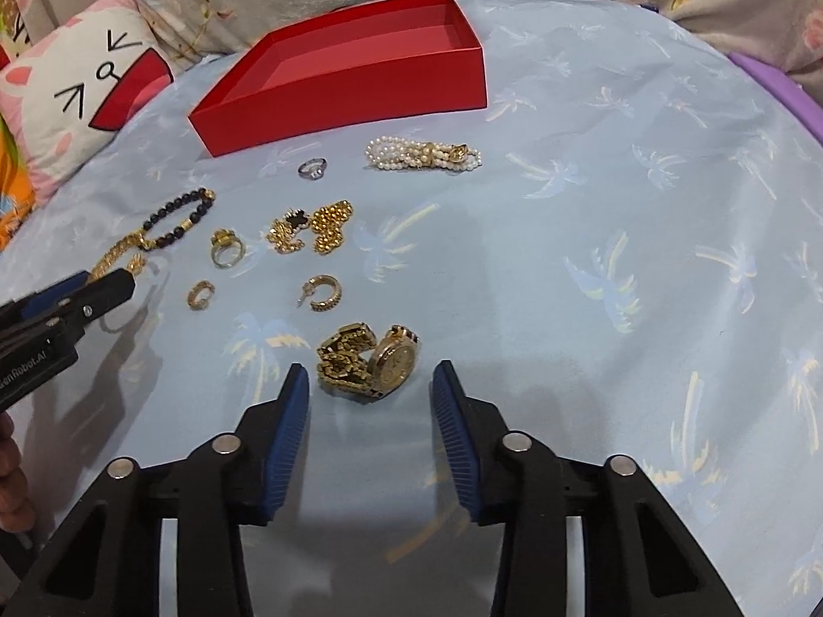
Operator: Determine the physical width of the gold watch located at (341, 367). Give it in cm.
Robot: 3.6 cm.
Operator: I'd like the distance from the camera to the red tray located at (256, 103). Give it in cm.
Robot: 24.9 cm.
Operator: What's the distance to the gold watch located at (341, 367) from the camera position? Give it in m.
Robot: 0.134 m.
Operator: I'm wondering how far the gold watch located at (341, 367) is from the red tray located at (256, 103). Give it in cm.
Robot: 22.0 cm.
